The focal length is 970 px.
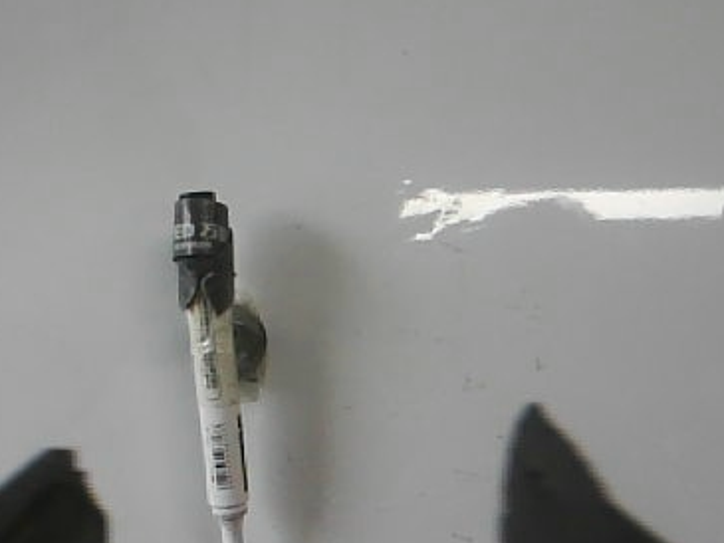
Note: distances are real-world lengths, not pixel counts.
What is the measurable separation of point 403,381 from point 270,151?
98 millimetres

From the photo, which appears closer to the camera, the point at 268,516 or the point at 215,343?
the point at 215,343

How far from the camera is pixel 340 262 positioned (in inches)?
14.09

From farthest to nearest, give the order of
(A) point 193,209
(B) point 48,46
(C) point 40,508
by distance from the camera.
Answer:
(B) point 48,46 > (A) point 193,209 > (C) point 40,508

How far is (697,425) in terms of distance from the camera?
36.1 centimetres

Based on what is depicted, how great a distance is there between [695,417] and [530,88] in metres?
0.133

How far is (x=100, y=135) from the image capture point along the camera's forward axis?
0.356m

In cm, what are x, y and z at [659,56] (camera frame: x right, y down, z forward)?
(10.7, -7.7, 36.1)

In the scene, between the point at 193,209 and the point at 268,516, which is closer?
the point at 193,209

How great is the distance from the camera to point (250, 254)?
0.357 metres

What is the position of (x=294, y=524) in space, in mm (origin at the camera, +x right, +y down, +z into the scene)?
(-25, 94, 358)

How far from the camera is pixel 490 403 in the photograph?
14.16 inches

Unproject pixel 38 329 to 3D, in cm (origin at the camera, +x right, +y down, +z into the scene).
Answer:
(-12.0, 2.2, 35.5)

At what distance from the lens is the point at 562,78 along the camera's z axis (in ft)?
1.181

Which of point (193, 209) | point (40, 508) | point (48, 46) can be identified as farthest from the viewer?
point (48, 46)

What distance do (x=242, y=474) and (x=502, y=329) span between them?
108 millimetres

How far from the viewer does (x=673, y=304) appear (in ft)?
1.183

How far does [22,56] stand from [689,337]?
264mm

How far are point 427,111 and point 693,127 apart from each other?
9.5cm

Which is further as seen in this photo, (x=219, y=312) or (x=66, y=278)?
(x=66, y=278)

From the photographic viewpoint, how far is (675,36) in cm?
36.1

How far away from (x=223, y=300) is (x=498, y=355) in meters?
0.104

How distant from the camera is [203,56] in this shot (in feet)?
1.170
